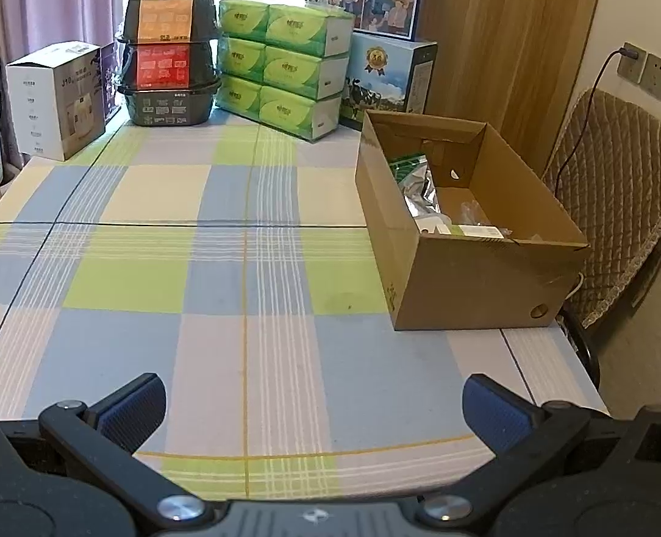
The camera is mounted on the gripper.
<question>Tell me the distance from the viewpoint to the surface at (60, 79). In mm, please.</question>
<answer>624 mm</answer>
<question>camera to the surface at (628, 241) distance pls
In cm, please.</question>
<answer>81.7 cm</answer>
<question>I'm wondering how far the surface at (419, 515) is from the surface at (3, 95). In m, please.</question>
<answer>1.946 m</answer>
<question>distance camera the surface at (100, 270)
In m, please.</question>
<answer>0.516 m</answer>
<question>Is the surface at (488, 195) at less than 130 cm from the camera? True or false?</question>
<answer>true</answer>
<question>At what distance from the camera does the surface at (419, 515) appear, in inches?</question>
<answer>2.3 in</answer>
